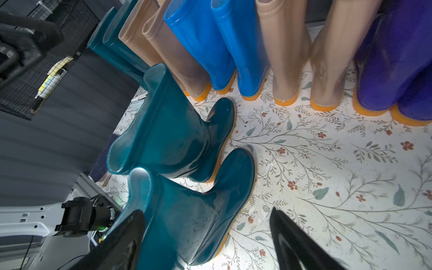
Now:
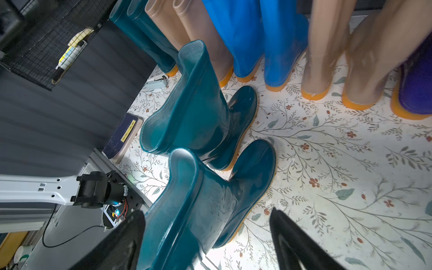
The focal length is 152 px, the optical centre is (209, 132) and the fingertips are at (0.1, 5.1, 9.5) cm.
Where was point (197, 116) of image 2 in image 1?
[166, 132]
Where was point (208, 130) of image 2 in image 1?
[182, 144]
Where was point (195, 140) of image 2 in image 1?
[167, 155]
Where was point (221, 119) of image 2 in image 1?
[198, 132]
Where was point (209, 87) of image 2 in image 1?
[176, 104]
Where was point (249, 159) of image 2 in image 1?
[228, 169]
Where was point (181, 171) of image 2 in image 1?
[144, 189]
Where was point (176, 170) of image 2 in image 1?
[138, 188]
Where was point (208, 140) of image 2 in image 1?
[185, 154]
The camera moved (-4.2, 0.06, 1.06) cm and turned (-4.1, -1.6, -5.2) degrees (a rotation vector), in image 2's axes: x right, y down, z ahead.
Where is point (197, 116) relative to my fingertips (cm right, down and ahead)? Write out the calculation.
Match in image 1: (166, 132)
Lens distortion: small
Corrected for the turn = (166, 132) rotated by (4.1, 1.6, 5.2) degrees = (171, 117)
Disparity in x = 171 - 197 = -26 px
Pixels from centre = 171 - 209 = -38 px
Depth = (focal length × move right - pixels from centre × move ahead) / disparity = (152 × (-4.2) - (-38) × 1.06) / (-26) = (-638.4 - (-40.28)) / (-26) = -598.12 / (-26) = 23.0 cm
Right of the camera ≈ -1.7 cm
Down from the camera ≈ -2.3 cm
Offset = (right, down, depth) - fingertips = (-1.7, -2.3, 23.0) - (0.1, 5.1, 9.5) = (-1.8, -7.4, 13.5) cm
If I closed now, would that point be between the fingertips? no
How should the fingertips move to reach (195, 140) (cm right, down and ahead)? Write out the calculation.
Match in image 1: (167, 155)
Lens distortion: small
Corrected for the turn = (167, 155) rotated by (4.1, 1.6, 5.2) degrees = (170, 140)
Disparity in x = 170 - 195 = -25 px
Pixels from centre = 170 - 209 = -39 px
Depth = (focal length × move right - pixels from centre × move ahead) / disparity = (152 × (-4.2) - (-39) × 1.06) / (-25) = (-638.4 - (-41.34)) / (-25) = -597.06 / (-25) = 23.9 cm
Right of the camera ≈ -2.2 cm
Down from the camera ≈ 1.1 cm
Offset = (right, down, depth) - fingertips = (-2.2, 1.1, 23.9) - (0.1, 5.1, 9.5) = (-2.3, -4.0, 14.4) cm
If I closed now, would that point be between the fingertips? no
